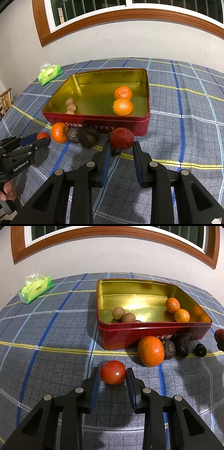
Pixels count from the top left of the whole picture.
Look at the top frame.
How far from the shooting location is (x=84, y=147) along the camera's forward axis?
0.185 metres

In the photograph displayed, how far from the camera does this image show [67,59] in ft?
2.400

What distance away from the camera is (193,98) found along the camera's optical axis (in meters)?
0.223

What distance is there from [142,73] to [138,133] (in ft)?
0.568

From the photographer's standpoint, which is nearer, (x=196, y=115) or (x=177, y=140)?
(x=177, y=140)

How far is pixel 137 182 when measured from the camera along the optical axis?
0.127m

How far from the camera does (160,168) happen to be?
0.214ft

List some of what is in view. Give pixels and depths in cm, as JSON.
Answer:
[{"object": "red tin", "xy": [96, 121], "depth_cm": 17.7}, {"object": "dark red fruit", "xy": [121, 141], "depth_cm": 11.0}]

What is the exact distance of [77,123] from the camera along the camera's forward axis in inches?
7.67

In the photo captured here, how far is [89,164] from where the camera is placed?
0.076 meters

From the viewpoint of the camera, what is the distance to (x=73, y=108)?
247 millimetres

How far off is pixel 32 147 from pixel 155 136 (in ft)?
0.746

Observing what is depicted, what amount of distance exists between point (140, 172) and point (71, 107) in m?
0.220

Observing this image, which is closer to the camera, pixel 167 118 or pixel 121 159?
pixel 121 159

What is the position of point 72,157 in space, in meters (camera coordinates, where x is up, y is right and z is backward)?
(-0.083, -0.076, -0.175)

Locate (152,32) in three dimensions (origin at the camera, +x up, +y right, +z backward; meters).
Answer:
(0.453, 0.211, -0.440)

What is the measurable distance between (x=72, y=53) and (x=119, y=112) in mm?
730
